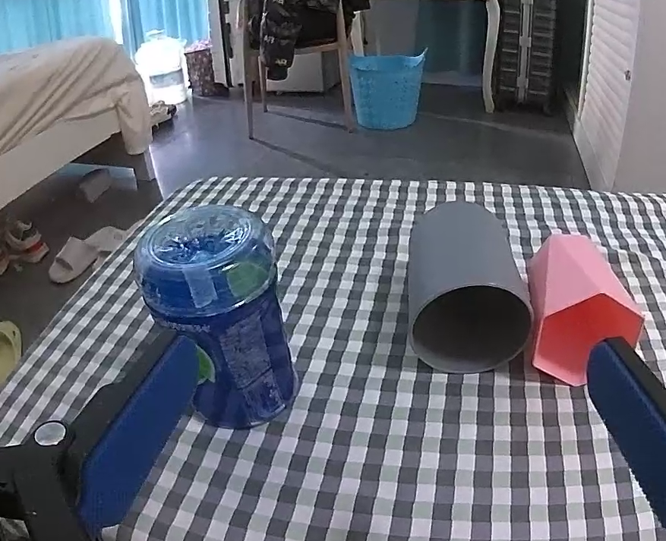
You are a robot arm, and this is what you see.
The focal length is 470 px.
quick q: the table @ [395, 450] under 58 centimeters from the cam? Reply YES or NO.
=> YES
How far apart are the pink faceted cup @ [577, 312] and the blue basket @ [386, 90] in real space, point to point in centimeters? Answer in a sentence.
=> The vector from the pink faceted cup @ [577, 312] to the blue basket @ [386, 90] has a length of 186.3 centimeters.
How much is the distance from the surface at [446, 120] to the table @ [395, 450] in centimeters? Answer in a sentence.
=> As the crow flies, the surface at [446, 120] to the table @ [395, 450] is 207.3 centimeters.
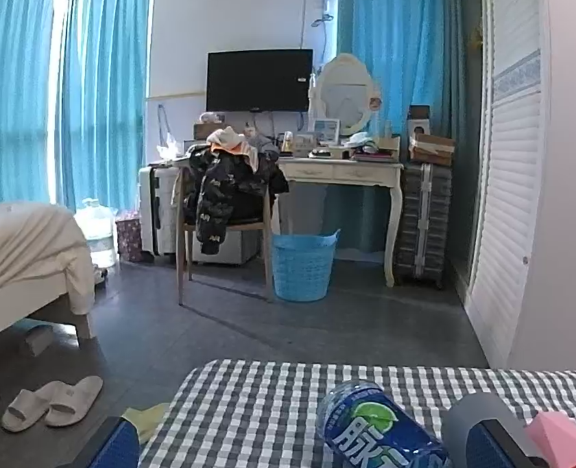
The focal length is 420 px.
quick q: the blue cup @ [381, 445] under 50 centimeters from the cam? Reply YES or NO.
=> YES
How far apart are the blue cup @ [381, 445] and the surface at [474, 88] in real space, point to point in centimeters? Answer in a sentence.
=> The vector from the blue cup @ [381, 445] to the surface at [474, 88] has a length of 261.2 centimeters.
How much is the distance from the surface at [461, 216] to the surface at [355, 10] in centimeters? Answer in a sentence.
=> As the crow flies, the surface at [461, 216] to the surface at [355, 10] is 153.1 centimeters.
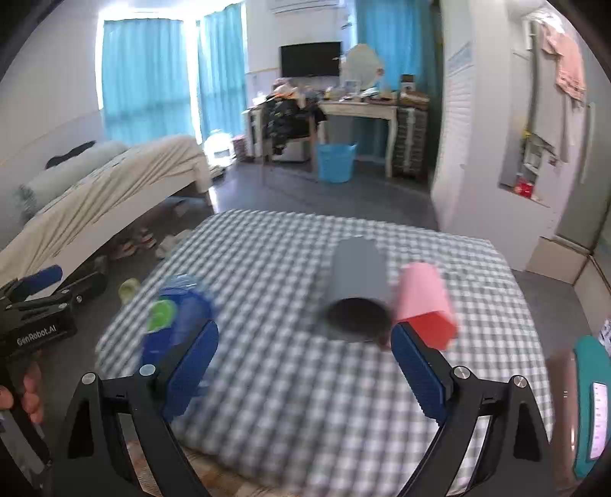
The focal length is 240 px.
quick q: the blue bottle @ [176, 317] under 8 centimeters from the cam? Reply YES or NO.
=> NO
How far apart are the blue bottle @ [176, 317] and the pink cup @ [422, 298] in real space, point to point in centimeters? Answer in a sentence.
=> The vector from the blue bottle @ [176, 317] to the pink cup @ [422, 298] has a length of 21.9 centimeters.
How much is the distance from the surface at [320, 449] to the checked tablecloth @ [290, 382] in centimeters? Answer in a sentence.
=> As the crow flies, the surface at [320, 449] to the checked tablecloth @ [290, 382] is 7.0 centimeters.
